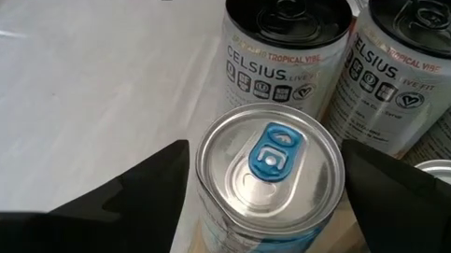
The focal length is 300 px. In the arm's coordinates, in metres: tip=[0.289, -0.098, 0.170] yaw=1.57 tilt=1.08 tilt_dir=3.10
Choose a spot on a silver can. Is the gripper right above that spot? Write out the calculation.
Silver can: at (266, 161)
Where the gripper would land: (262, 152)
Offset right in the image ≈ -0.001 m
Offset up in the image ≈ -0.011 m
Image right, in the arm's axes = (cos(yaw), sin(yaw)) = (cos(1.57), sin(1.57)) = (0.001, 1.000)
Image up, in the arm's axes = (-sin(yaw), cos(yaw)) = (-1.000, 0.001)
Move = offset right × image right + offset up × image up = -0.001 × (0.001, 1.000) + (-0.011) × (-1.000, 0.001) = (0.011, -0.001) m
Target = tip + move = (0.289, -0.098) + (0.011, -0.001) = (0.300, -0.099) m
Length of the move = √(0.011² + (-0.001)²) = 0.011 m
Lined up (within 0.02 m)? 0.011 < 0.02, so yes
